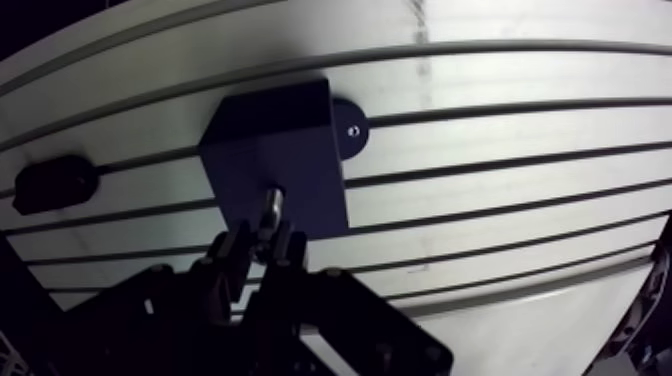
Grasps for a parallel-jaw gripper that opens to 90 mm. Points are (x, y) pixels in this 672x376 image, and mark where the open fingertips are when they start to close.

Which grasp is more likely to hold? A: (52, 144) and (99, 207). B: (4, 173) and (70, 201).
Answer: A

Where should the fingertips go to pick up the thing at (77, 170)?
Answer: [[37, 153], [69, 211]]

